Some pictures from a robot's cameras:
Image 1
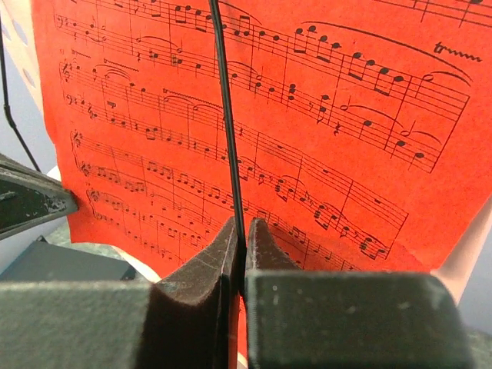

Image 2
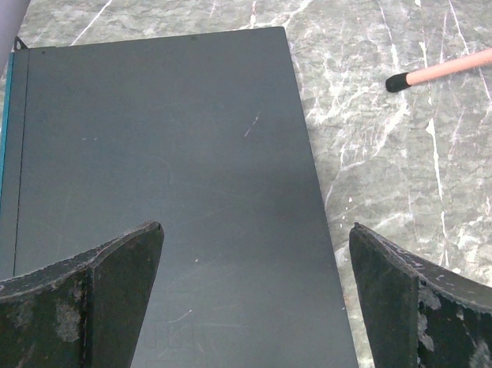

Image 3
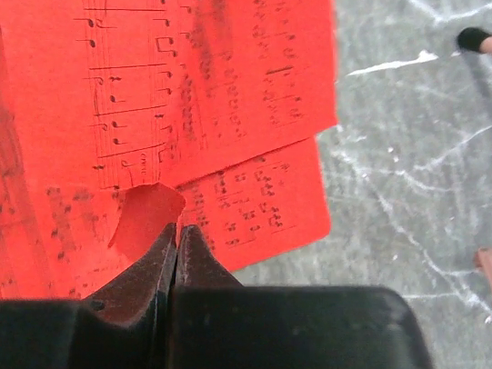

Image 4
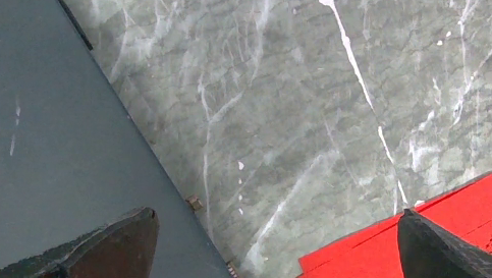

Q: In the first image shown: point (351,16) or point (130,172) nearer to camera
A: point (351,16)
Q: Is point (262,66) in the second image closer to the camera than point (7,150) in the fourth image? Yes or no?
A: no
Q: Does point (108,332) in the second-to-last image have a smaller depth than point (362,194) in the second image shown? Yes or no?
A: yes
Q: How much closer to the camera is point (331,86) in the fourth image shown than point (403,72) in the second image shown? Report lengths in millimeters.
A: 74 mm
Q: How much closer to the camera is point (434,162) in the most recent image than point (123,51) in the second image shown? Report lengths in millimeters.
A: 63 mm
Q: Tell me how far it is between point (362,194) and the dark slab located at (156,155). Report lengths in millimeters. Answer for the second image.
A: about 216 mm
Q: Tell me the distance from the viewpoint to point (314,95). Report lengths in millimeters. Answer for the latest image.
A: about 305 mm
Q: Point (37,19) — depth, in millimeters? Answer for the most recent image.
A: about 255 mm
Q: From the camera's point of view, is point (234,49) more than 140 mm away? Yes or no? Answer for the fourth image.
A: yes
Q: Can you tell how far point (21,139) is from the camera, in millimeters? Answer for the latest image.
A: about 245 mm
